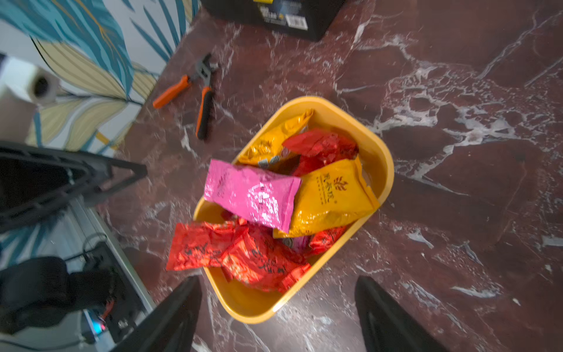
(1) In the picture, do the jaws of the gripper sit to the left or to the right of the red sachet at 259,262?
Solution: right
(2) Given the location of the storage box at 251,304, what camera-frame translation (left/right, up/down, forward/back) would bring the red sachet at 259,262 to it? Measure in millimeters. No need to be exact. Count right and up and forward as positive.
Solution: (-12, -63, 35)
